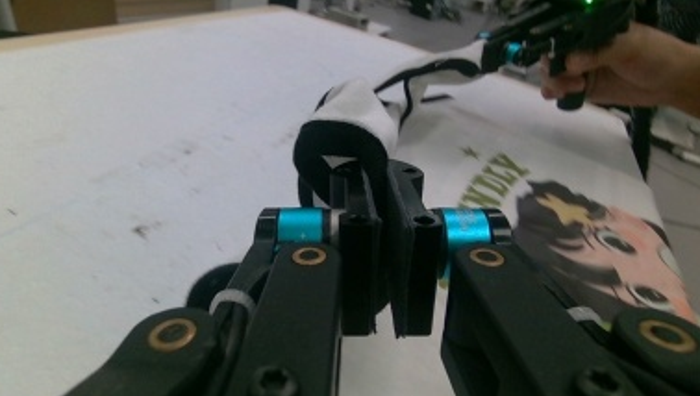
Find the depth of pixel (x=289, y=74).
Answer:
The camera is 404 mm from pixel (x=289, y=74).
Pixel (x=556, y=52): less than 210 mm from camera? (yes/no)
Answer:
no
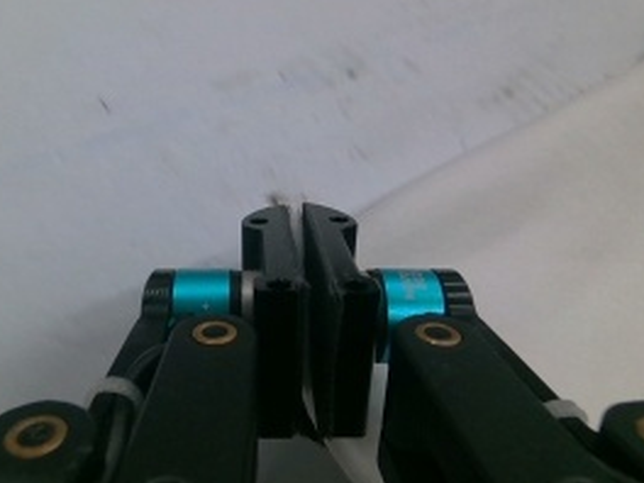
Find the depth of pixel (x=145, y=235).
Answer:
The camera is 131 mm from pixel (x=145, y=235).
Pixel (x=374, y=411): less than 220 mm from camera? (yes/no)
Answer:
yes
